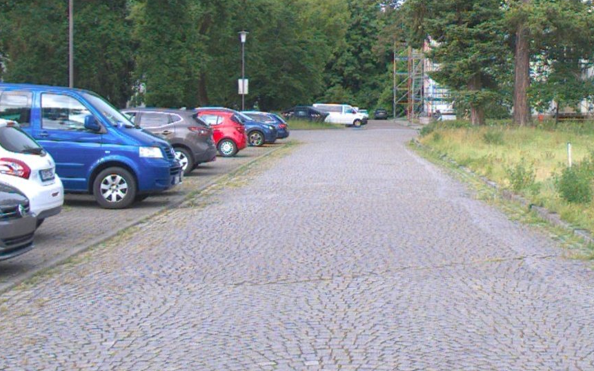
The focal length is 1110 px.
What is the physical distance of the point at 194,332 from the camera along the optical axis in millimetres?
8108

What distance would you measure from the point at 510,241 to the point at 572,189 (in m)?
3.42

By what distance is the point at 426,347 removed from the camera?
726 centimetres

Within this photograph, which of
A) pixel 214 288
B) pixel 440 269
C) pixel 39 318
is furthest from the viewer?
pixel 440 269

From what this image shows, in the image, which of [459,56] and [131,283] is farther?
[459,56]

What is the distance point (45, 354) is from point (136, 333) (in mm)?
831

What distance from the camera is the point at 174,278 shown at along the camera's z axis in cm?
1060

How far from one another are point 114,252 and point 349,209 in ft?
15.9

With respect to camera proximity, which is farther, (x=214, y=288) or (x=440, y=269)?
(x=440, y=269)

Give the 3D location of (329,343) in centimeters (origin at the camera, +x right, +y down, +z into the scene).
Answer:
(22, 99, 745)

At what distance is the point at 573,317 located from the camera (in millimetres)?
8402

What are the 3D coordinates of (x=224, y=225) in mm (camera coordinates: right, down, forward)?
(-979, 520, 15609)

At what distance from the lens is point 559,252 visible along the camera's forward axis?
12.3 meters

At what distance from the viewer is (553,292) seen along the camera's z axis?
31.8 ft

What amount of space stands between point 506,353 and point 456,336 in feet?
1.90

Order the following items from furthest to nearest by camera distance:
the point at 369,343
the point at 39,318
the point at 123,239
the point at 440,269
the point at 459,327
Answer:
the point at 123,239 → the point at 440,269 → the point at 39,318 → the point at 459,327 → the point at 369,343

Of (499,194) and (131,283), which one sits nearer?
(131,283)

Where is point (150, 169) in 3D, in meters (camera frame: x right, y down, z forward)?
(-2.41, -0.27, 18.88)

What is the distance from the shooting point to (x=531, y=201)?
18038mm

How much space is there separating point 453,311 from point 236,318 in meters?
1.66

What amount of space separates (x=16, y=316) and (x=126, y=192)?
31.6 ft

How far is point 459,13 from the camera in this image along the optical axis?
59435 millimetres

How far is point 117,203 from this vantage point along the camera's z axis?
18.9 metres
